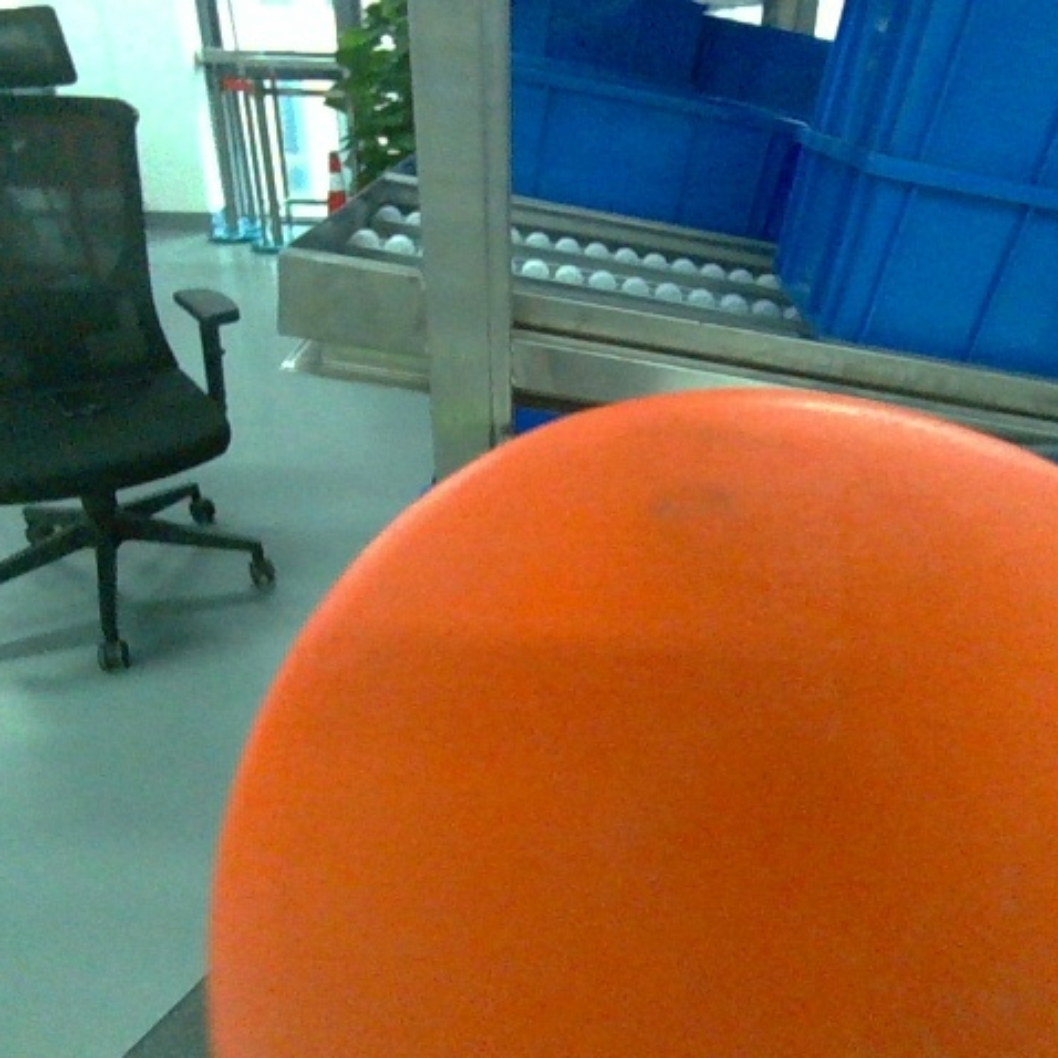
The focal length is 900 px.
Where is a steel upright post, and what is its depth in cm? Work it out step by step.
Pixel: (463, 222)
Edges: (421, 240), (509, 239)
Size in pixels = √((509 − 421)² + (240 − 239)²) = 88 px
Physical size ≈ 6.5 cm
Depth = focal length × physical size / size in pixels = 900 × 6.5 / 88 = 66.5 cm
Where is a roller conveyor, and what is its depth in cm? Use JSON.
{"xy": [603, 266], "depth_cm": 103.0}
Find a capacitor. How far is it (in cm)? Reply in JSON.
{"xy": [758, 742], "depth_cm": 6.5}
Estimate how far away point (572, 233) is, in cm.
113.2
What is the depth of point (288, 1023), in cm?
6.4
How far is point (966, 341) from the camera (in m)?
0.804
